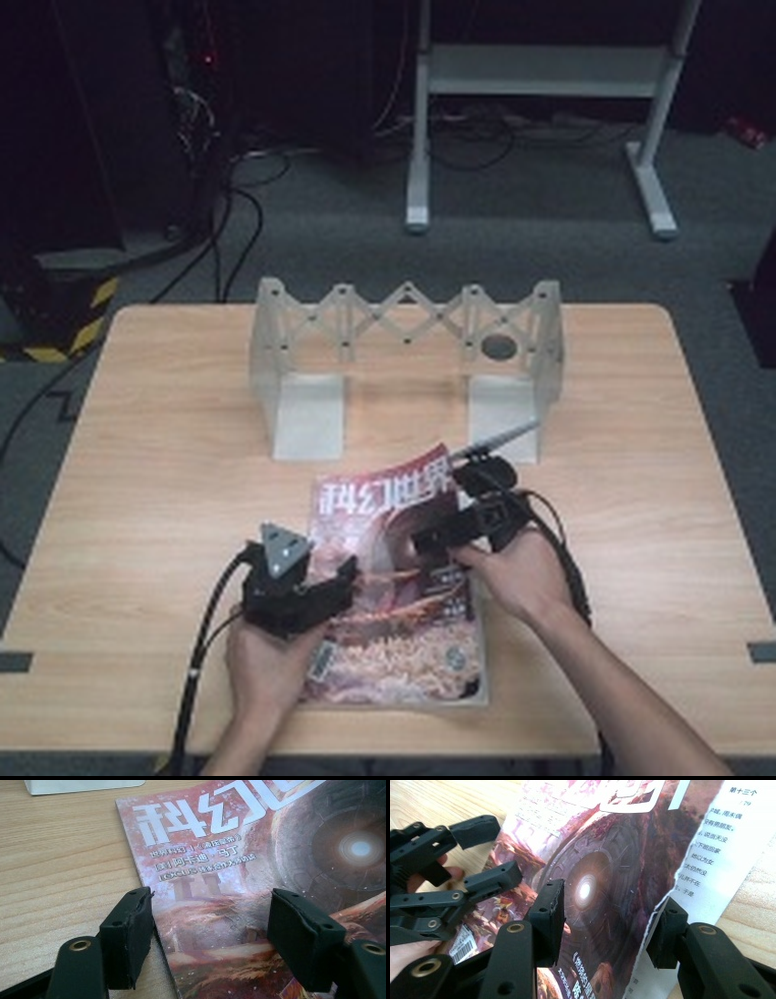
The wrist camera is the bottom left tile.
measured depth of the magazine at column 257, row 856 (centimeters):
13
farther from viewpoint the surface at column 123, row 938 vs the surface at column 8, row 930:
surface at column 8, row 930
the surface at column 8, row 930 / the magazine at column 257, row 856 distance (centimeters):
13
